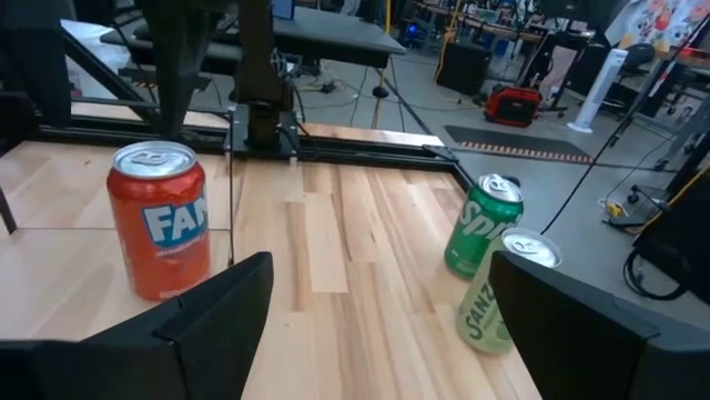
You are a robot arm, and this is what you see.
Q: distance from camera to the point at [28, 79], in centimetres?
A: Its depth is about 18cm.
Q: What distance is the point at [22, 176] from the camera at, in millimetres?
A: Looks like 482mm.
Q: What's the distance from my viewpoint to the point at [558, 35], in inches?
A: Depth: 151in.
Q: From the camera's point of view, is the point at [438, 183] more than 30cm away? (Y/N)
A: Y
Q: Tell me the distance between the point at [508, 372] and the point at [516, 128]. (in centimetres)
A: Around 380cm.
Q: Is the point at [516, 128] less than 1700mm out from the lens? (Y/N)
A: N
